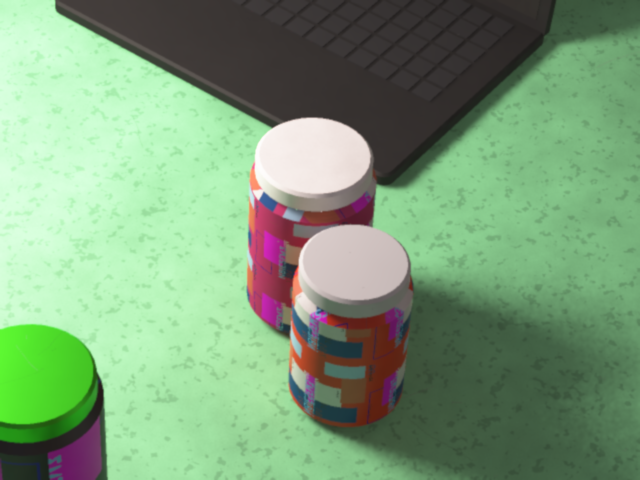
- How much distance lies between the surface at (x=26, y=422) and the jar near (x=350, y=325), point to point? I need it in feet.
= 0.7
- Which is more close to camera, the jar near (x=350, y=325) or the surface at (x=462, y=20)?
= jar near (x=350, y=325)
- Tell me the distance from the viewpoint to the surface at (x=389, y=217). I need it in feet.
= 4.7
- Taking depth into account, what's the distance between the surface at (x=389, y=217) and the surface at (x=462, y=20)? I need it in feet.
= 0.7
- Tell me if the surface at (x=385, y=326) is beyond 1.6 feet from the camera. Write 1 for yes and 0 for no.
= 1
